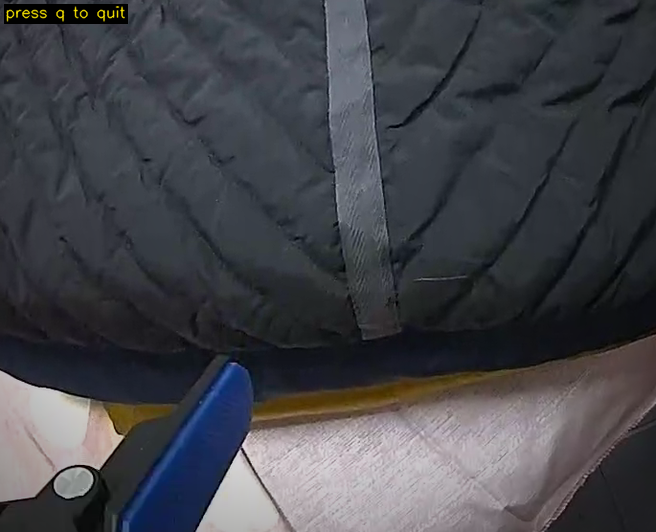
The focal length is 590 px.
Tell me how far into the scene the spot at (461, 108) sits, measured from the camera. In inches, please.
Its depth is about 7.5 inches.

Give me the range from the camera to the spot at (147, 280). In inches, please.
8.3 inches.

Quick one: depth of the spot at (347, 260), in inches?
7.8 inches from the camera.

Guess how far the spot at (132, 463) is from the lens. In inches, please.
Estimated at 3.4 inches.

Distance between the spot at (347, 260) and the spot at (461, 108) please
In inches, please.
Estimated: 2.5 inches.

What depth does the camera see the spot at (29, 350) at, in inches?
Approximately 12.2 inches.

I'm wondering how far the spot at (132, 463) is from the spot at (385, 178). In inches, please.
I'd say 5.2 inches.

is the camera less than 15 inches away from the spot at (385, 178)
yes

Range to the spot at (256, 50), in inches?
8.3 inches from the camera.

